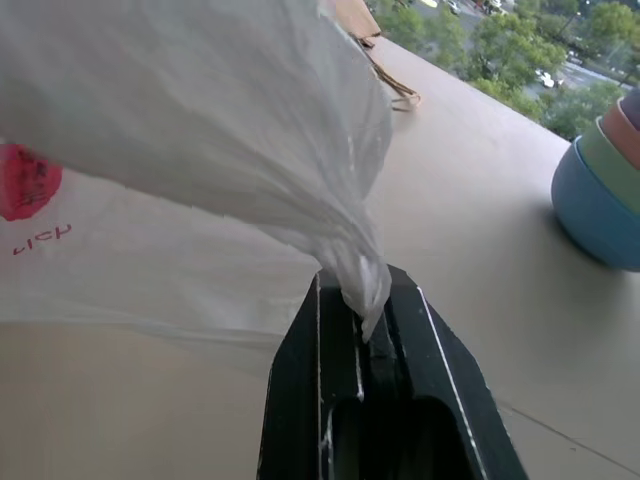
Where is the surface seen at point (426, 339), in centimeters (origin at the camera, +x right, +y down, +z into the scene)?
(1.8, 1.6, 6.3)

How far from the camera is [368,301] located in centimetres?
6.8

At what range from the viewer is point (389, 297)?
0.231 ft

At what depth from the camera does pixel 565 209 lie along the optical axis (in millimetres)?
307

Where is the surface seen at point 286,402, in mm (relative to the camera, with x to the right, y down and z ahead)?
(-4, 24, 58)

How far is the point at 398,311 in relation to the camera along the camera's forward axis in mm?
67

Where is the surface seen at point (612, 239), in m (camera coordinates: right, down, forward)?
(0.217, 0.000, 0.283)

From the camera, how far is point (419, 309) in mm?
68

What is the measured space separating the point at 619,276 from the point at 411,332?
307 mm

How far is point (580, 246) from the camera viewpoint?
303 mm

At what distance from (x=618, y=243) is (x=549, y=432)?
0.579ft

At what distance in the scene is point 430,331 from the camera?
0.07 metres

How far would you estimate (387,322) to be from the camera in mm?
67

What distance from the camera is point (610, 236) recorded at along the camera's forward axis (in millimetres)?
283
